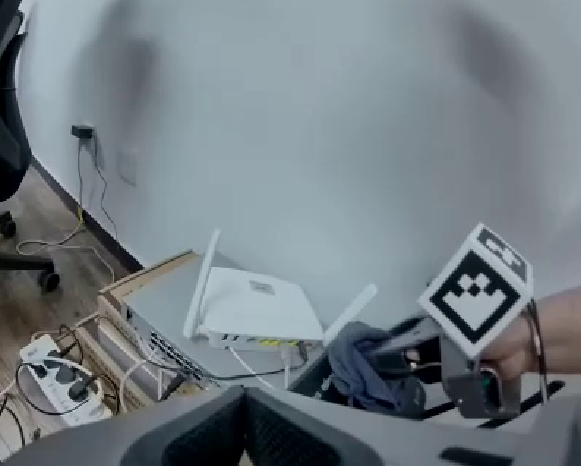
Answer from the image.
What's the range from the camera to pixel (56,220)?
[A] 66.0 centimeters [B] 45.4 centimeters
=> [A]
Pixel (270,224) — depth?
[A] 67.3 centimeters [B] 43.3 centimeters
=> [B]
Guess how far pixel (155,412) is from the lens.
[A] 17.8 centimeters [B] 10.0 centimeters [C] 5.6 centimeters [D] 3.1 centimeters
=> [C]
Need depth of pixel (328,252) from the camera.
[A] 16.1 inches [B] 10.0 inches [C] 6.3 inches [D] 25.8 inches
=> [A]
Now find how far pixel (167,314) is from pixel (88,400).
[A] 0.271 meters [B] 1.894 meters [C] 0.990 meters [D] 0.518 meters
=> [A]
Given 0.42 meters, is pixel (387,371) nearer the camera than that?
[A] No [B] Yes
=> [B]
